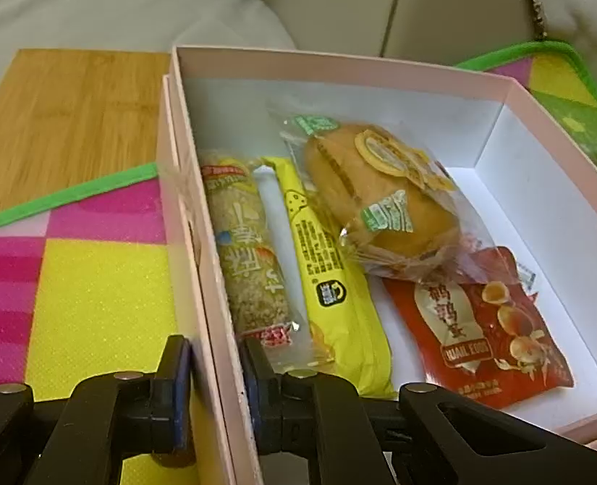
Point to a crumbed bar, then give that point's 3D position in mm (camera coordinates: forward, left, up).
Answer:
[251,264], at (195, 17, -8)

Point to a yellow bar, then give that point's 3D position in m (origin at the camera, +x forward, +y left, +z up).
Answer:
(318, 264), at (0.204, -0.007, -0.008)

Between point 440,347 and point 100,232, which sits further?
point 100,232

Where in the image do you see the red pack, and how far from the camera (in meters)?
(484,321), 0.209 meters

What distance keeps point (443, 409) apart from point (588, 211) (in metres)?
0.177

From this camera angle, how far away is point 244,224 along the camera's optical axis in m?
0.207

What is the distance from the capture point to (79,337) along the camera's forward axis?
18.0 cm

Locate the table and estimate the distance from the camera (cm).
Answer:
[71,119], 28.8 cm

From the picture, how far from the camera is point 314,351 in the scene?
17.9cm

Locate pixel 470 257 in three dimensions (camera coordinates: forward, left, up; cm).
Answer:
(22.9, -7.6, -0.7)

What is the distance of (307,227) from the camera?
8.46 inches

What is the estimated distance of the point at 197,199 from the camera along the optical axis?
14.7 cm

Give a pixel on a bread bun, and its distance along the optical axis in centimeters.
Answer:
(382, 197), 19.6 centimeters

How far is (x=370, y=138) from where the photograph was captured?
0.221 metres

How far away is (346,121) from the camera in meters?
0.257

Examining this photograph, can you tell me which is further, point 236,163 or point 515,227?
point 515,227

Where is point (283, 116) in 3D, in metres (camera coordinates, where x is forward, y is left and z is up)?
(0.245, 0.006, 0.058)

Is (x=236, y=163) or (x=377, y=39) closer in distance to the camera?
(x=236, y=163)

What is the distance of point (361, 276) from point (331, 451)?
0.134 meters

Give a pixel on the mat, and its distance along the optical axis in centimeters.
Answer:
(79, 278), 19.8 centimeters

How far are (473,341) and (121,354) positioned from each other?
132 mm

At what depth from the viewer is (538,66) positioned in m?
0.441

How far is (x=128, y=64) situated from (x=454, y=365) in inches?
11.40
